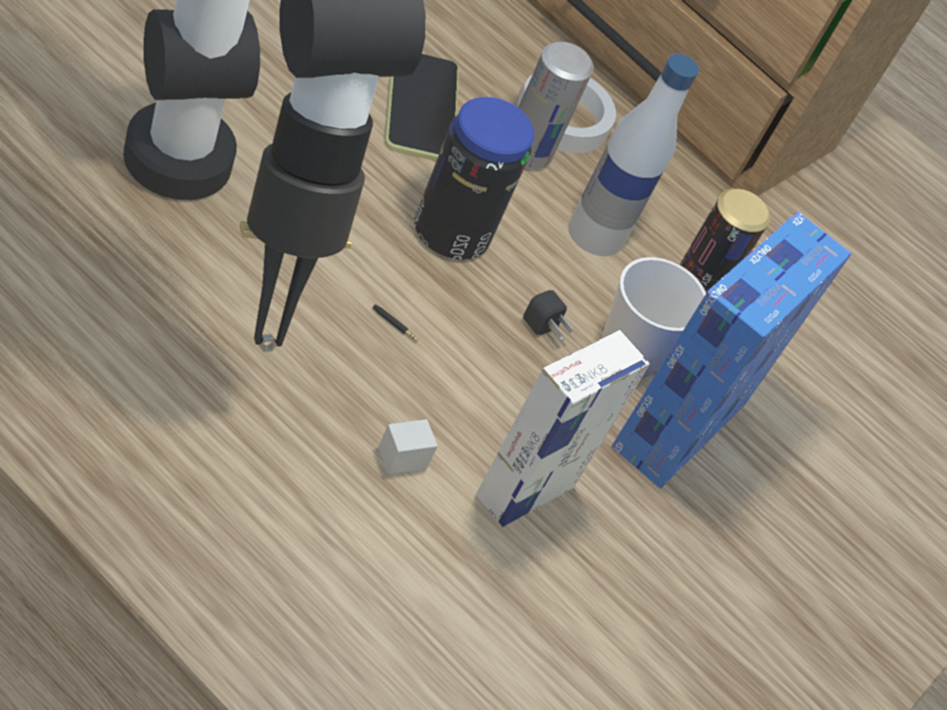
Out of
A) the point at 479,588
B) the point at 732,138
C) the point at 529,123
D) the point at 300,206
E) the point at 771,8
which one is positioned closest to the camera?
the point at 300,206

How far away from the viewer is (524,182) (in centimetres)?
167.3

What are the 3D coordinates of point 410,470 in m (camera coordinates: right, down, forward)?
(-0.054, 0.098, 1.411)

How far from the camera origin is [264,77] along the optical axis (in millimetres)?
1657

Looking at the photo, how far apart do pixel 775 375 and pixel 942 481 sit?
0.617 ft

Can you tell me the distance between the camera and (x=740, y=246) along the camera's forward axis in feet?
5.069

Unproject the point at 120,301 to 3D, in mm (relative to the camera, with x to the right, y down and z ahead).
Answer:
(-306, -46, 1434)

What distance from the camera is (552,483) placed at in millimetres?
1400

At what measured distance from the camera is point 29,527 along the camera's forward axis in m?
2.264

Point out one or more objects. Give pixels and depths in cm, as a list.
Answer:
- cup (657, 301): 156.0 cm
- block (407, 446): 138.3 cm

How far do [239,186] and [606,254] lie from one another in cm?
36.7

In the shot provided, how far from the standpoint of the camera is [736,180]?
5.756 ft

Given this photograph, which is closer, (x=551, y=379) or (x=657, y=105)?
(x=551, y=379)

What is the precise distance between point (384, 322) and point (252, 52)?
26.8 centimetres

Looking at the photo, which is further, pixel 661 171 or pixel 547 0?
pixel 547 0

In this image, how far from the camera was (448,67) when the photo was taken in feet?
5.691

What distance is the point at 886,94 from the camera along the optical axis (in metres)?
3.451

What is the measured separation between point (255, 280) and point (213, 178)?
4.16 inches
